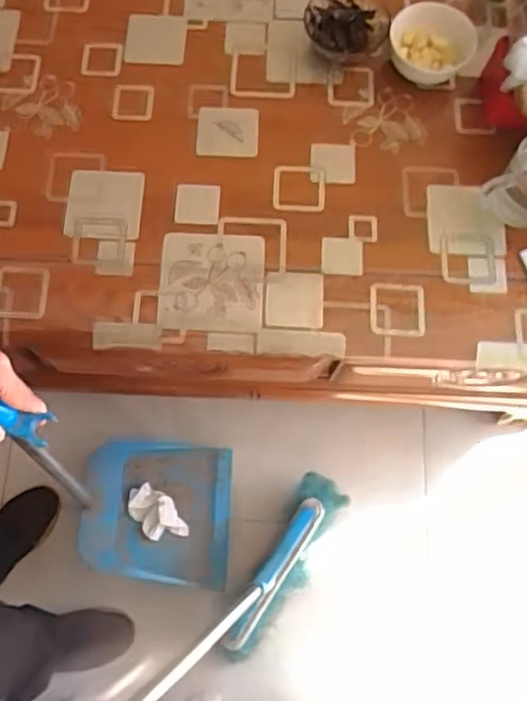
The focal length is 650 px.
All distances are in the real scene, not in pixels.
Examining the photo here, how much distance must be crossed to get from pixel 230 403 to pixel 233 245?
43.9cm

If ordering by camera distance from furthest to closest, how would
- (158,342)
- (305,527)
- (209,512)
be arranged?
1. (209,512)
2. (305,527)
3. (158,342)

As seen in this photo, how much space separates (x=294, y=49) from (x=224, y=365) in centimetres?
44.8

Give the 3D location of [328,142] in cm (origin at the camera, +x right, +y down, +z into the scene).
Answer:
(8.7, -28.1, 87.0)

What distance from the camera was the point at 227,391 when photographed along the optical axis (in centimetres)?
105.8

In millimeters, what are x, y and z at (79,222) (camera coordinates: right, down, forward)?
(-241, -168, 832)

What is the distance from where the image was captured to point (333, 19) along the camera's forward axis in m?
0.874

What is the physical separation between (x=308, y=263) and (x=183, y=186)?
19.6 centimetres

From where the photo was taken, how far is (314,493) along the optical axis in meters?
1.146

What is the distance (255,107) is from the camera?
886 millimetres

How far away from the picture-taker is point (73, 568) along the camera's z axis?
115.9 cm

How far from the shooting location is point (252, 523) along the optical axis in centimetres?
124.1

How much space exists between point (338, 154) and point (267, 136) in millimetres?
99

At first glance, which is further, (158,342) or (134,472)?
(134,472)

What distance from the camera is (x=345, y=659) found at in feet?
3.715

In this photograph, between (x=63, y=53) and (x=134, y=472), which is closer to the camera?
(x=63, y=53)

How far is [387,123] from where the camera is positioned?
0.882 m

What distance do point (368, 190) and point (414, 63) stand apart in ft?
0.636

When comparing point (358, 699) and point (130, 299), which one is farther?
point (358, 699)

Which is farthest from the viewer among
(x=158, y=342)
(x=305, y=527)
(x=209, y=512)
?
(x=209, y=512)

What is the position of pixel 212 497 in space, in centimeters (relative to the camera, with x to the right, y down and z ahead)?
(-9.4, 26.5, 119.4)

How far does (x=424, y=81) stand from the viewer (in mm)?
876

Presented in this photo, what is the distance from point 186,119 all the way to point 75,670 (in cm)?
89.3
